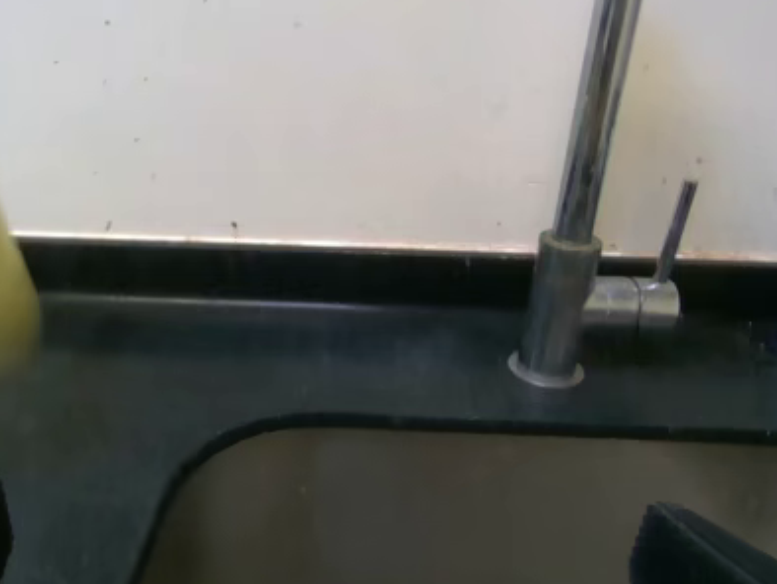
### Project the fingertip-to-chrome tap at x=584, y=192 vector onto the approach axis: how long is it?
11.4 inches.

### Give the horizontal offset in the image from the fingertips to the chrome tap at x=584, y=192.
Right by 5.8 inches.

